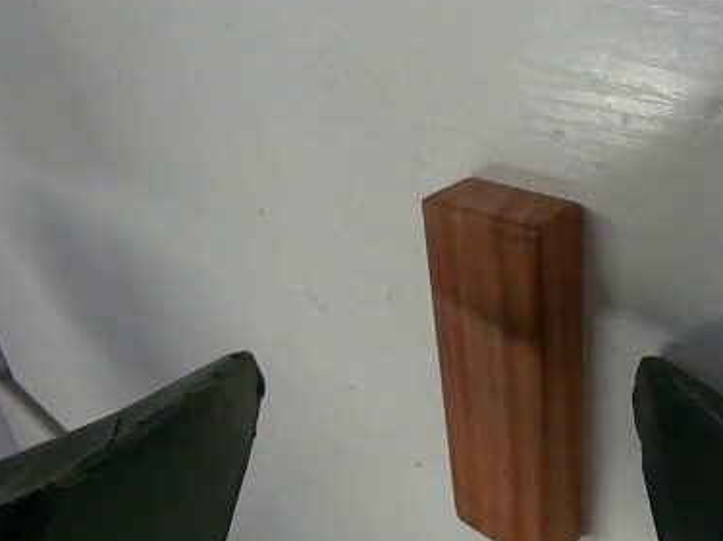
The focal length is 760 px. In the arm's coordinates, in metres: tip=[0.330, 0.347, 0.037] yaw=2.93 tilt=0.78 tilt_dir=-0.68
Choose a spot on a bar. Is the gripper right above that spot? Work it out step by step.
Bar: pixel (509, 368)
Where the gripper would land: (484, 348)
Gap right in the image ≈ 0.007 m
Gap up in the image ≈ -0.001 m
Image right, in the arm's axes = (cos(yaw), sin(yaw)) = (cos(2.93), sin(2.93)) = (-0.978, 0.210)
Image up, in the arm's axes = (-sin(yaw), cos(yaw)) = (-0.210, -0.978)
Move = gap right · image right + gap up · image up = 0.007 · (-0.978, 0.210) + (-0.001) · (-0.210, -0.978) = (-0.007, 0.002) m
Goal = tip + move = (0.330, 0.347) + (-0.007, 0.002) = (0.323, 0.349) m
Length of the move = √((-0.007)² + 0.002²) = 0.007 m
Lined up (within 0.02 m)? 0.007 < 0.02, so yes
